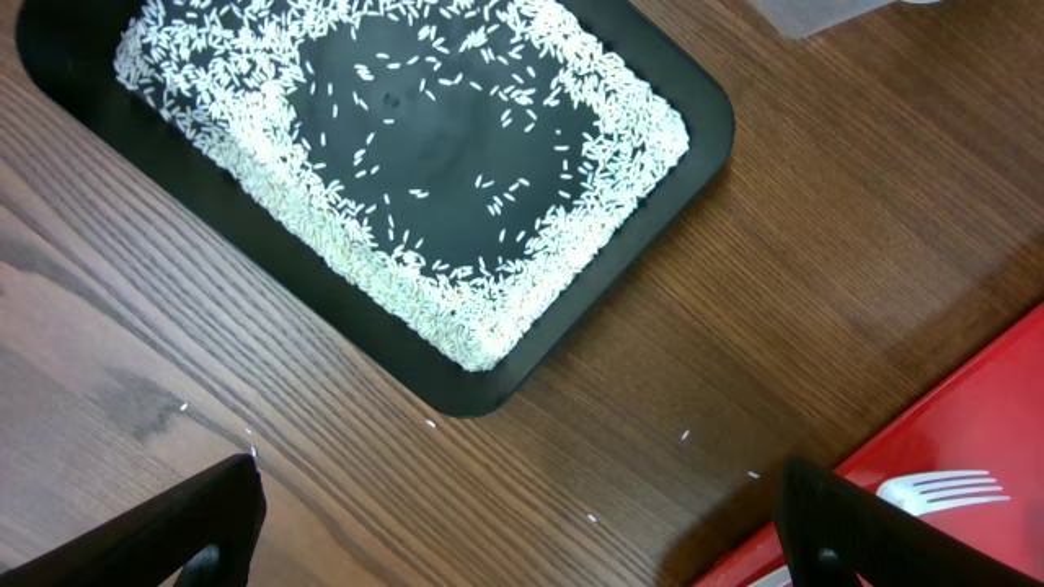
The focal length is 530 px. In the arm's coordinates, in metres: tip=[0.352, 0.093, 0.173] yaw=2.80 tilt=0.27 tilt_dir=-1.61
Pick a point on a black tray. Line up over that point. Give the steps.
Black tray: pixel (70, 30)
Going straight down, the gripper lands at: (549, 293)
Error right in the picture ≈ -0.223 m
Error up in the picture ≈ 0.121 m
Picture right, in the arm's axes = (cos(yaw), sin(yaw)) = (cos(2.80), sin(2.80)) = (-0.942, 0.335)
Picture up, in the arm's axes = (-sin(yaw), cos(yaw)) = (-0.335, -0.942)
Move = error right × picture right + error up × picture up = -0.223 × (-0.942, 0.335) + 0.121 × (-0.335, -0.942) = (0.170, -0.189) m
Goal = tip + move = (0.352, 0.093) + (0.170, -0.189) = (0.522, -0.096) m
Distance to move = √(0.170² + (-0.189)²) = 0.254 m
Lined up before the move (within 0.02 m)? 0.254 ≥ 0.02, so no
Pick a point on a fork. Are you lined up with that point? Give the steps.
Fork: pixel (933, 491)
Going straight down, the gripper lands at: (549, 293)
Error right in the picture ≈ 0.203 m
Error up in the picture ≈ -0.101 m
Picture right, in the arm's axes = (cos(yaw), sin(yaw)) = (cos(2.80), sin(2.80)) = (-0.942, 0.335)
Picture up, in the arm's axes = (-sin(yaw), cos(yaw)) = (-0.335, -0.942)
Move = error right × picture right + error up × picture up = 0.203 × (-0.942, 0.335) + (-0.101) × (-0.335, -0.942) = (-0.157, 0.163) m
Goal = tip + move = (0.352, 0.093) + (-0.157, 0.163) = (0.195, 0.256) m
Distance to move = √((-0.157)² + 0.163²) = 0.226 m
Lined up (within 0.02 m)? 0.226 ≥ 0.02, so no
